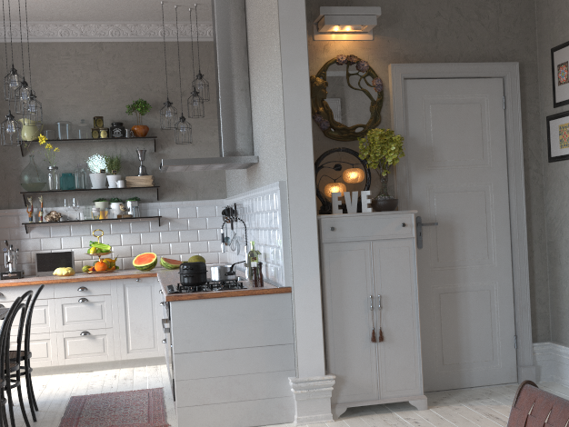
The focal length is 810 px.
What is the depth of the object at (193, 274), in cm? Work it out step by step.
Endpoints: (179, 274), (206, 274)
Real size ≈ 17.5 cm
Size in pixels = 206 - 179 = 27 px
Depth = focal length · real size / size in pixels = 810 · 17.5 / 27 = 525.0 cm
